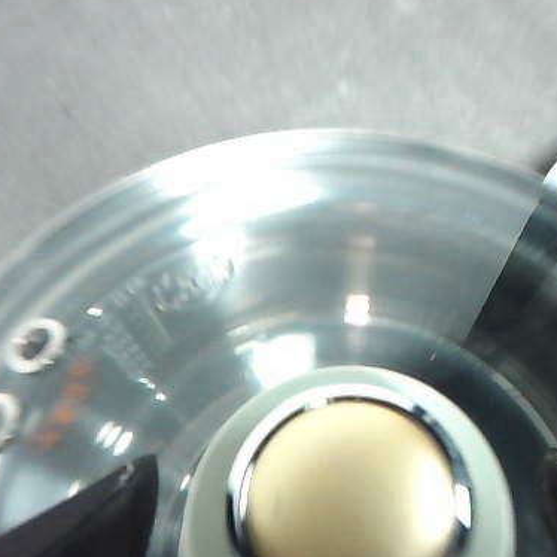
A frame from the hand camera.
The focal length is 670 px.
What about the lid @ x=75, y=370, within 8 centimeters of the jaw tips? no
